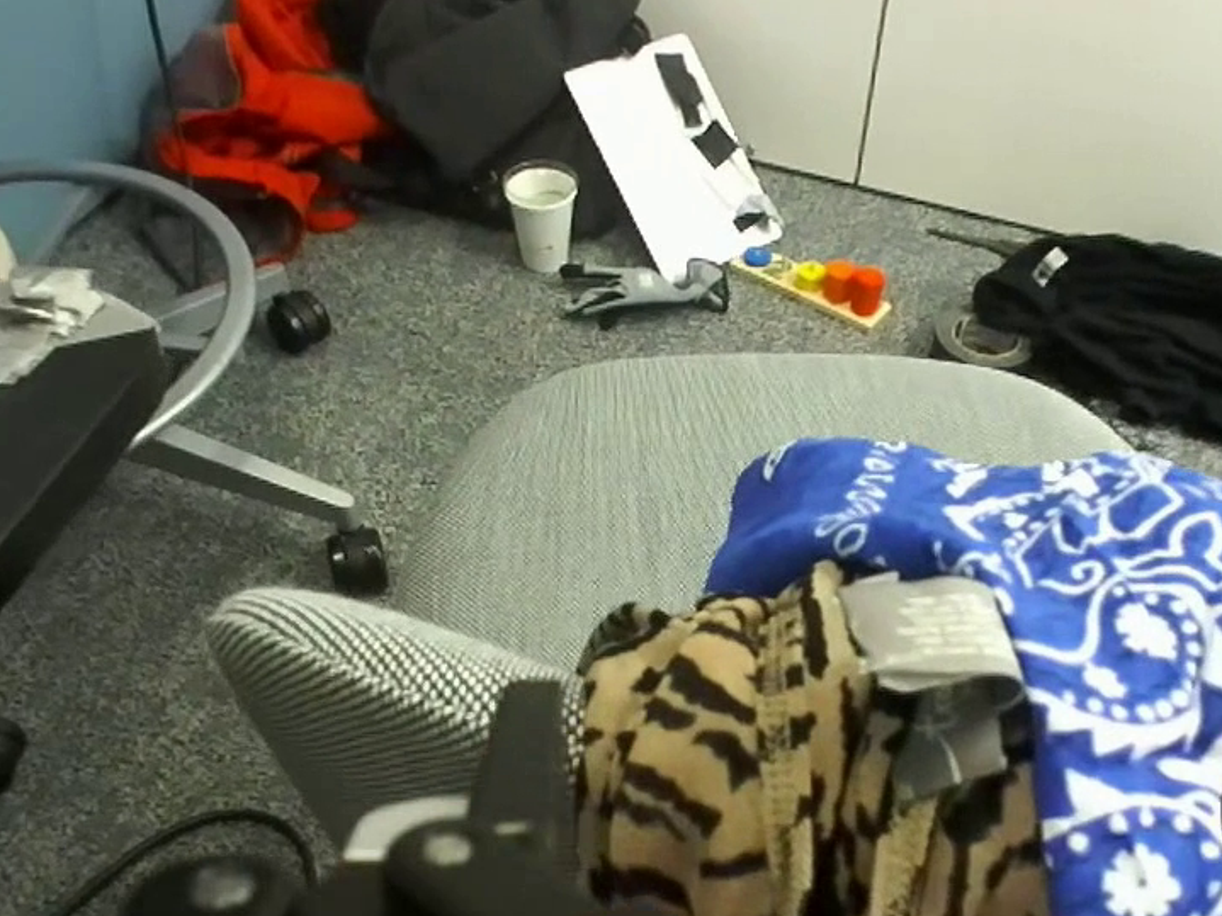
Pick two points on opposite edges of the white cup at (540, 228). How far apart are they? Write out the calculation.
Actual size ≈ 14.4 cm
Endpoints: (540, 162), (540, 271)
Size in the image = 271 - 162 = 109 px
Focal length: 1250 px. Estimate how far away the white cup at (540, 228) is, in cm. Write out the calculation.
Distance = focal length × actual size / size in the image = 1250 × 14.4 / 109 = 165.1 cm
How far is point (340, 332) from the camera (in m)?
1.55
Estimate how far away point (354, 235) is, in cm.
167.9
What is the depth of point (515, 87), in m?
1.62
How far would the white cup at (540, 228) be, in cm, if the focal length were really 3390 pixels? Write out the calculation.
Distance = focal length × actual size / size in the image = 3390 × 14.4 / 109 = 447.9 cm
